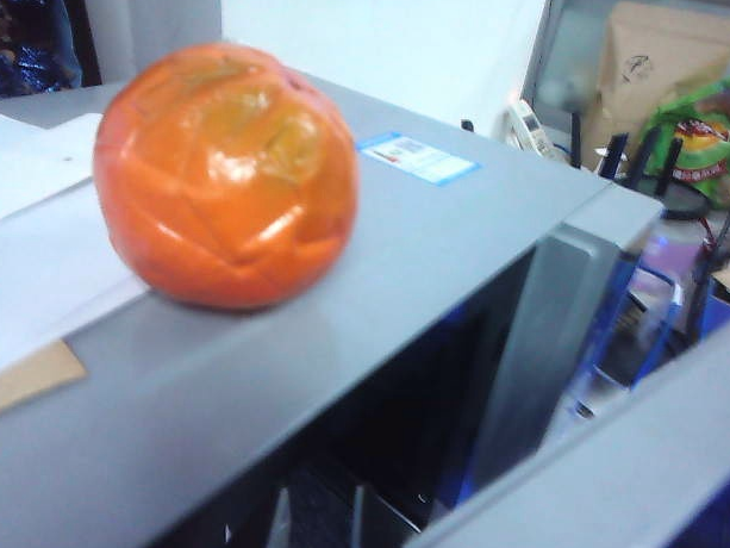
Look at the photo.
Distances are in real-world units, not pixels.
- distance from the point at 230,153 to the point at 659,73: 88.4 cm
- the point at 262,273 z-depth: 15.2 cm
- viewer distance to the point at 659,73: 82.3 cm
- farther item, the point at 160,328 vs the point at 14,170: the point at 14,170
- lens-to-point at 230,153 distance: 13.6 cm
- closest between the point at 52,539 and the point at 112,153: the point at 52,539
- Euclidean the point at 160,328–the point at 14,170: 12.1 cm
